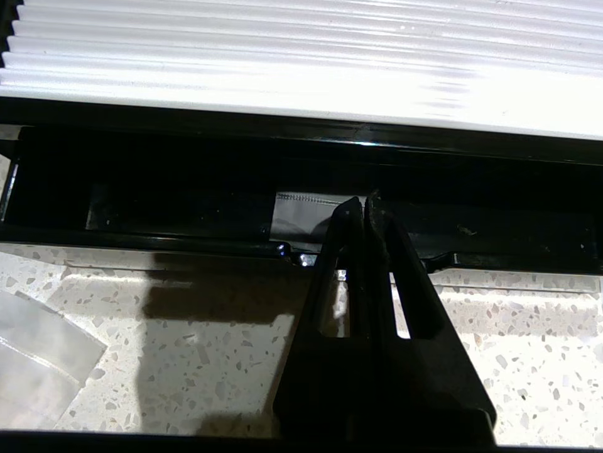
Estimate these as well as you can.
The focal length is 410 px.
| Euclidean the drawer near (x=195, y=214)–pixel (x=259, y=211) | 25 millimeters. |
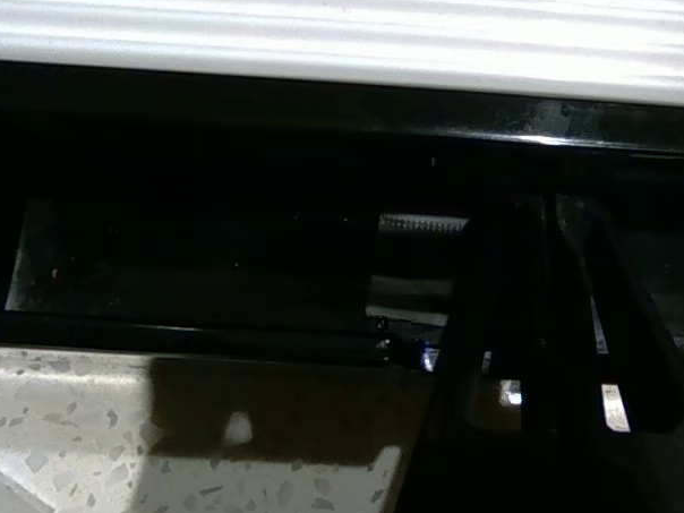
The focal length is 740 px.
| Euclidean pixel (x=642, y=110)–the box near (x=411, y=293) | 68 millimeters. |
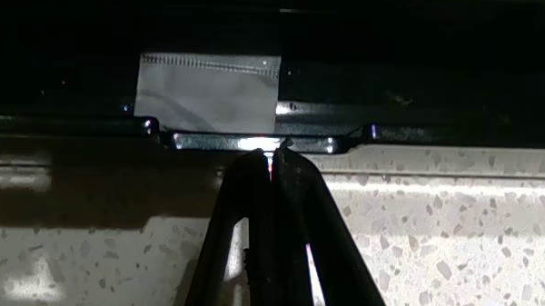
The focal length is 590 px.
| Euclidean the small silvery sachet near (x=207, y=89)–pixel (x=52, y=123) | 53 millimeters. |
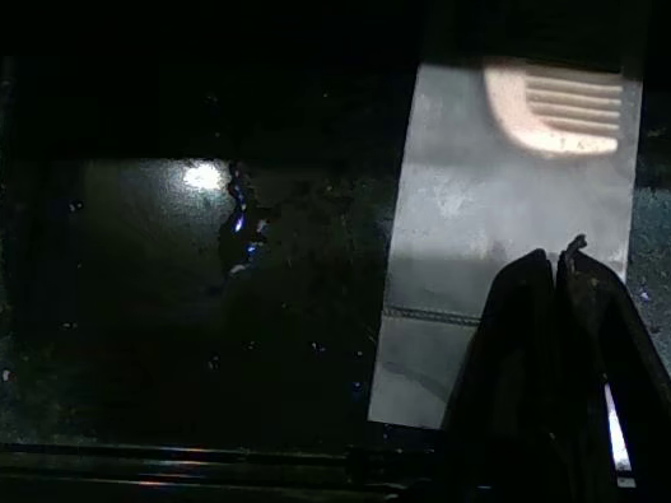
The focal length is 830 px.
| Euclidean the open drawer near (x=91, y=273)–pixel (x=262, y=162) | 36 millimeters. |
